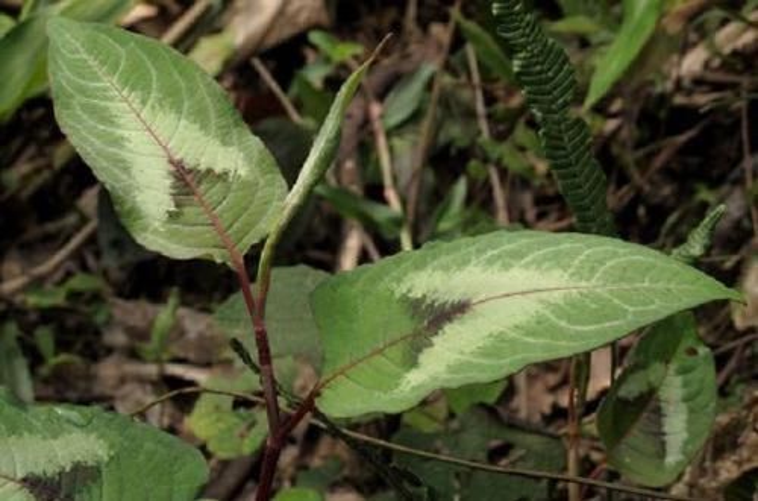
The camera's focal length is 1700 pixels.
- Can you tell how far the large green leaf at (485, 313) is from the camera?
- approximately 43.4cm
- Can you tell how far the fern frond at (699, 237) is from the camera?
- approximately 49.3cm
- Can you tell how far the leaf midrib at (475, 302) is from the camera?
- approximately 43.7cm
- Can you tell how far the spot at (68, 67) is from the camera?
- approximately 48.0cm
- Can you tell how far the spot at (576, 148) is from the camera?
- approximately 50.1cm
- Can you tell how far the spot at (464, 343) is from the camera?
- approximately 43.0cm
